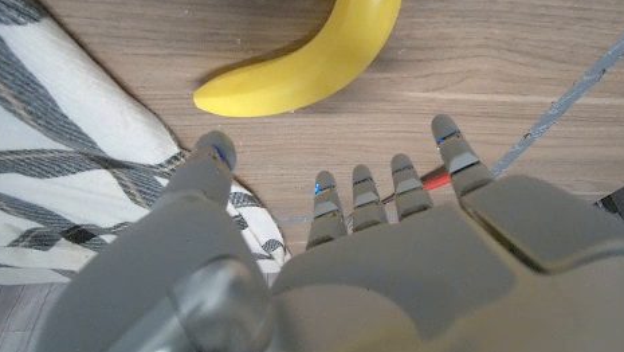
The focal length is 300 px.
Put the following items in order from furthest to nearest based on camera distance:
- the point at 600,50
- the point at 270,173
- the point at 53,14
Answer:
the point at 270,173 > the point at 600,50 > the point at 53,14

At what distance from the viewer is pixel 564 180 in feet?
1.244

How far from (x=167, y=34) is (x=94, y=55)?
5.5 centimetres

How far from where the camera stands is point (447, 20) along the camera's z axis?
18.7 centimetres

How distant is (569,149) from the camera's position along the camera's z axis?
31.8cm

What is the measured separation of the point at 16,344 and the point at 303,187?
2.158 ft

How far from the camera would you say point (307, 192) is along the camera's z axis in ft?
1.254

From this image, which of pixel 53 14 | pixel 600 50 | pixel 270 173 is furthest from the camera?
pixel 270 173

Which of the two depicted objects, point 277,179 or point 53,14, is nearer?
point 53,14

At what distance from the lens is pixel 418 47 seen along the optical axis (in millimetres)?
204

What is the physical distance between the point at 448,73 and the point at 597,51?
110 mm

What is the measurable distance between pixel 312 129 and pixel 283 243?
0.283m

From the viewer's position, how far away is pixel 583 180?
38.1cm

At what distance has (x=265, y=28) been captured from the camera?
19.1cm

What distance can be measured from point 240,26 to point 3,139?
238mm

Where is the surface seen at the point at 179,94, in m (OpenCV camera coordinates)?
(-0.103, -0.059, 0.238)

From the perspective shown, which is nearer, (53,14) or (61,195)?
(53,14)

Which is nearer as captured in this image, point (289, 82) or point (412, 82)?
point (289, 82)

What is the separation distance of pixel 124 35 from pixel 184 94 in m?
0.053

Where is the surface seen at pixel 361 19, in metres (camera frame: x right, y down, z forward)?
(0.028, -0.080, 0.160)

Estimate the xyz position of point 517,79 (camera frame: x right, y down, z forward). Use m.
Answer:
(0.168, -0.072, 0.231)

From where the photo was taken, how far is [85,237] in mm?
451

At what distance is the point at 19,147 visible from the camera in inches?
11.02
